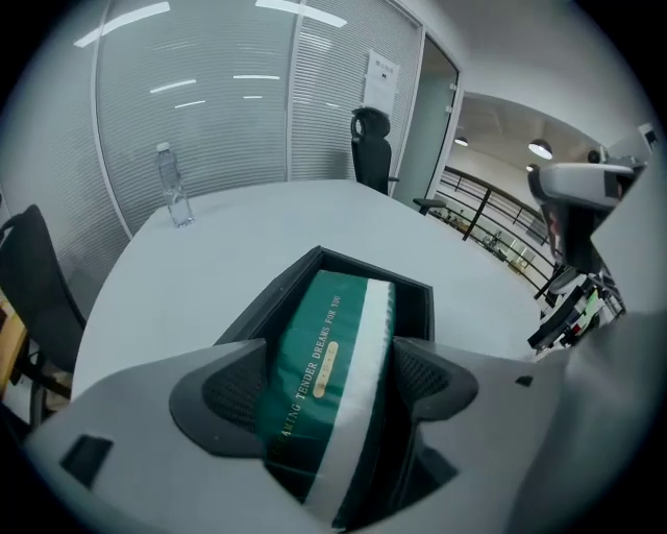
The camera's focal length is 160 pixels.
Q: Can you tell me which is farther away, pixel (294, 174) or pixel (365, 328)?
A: pixel (294, 174)
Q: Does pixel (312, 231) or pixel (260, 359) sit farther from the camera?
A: pixel (312, 231)
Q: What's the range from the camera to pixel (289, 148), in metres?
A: 0.813
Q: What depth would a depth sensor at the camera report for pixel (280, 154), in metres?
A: 0.821
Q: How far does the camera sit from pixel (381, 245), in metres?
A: 0.345
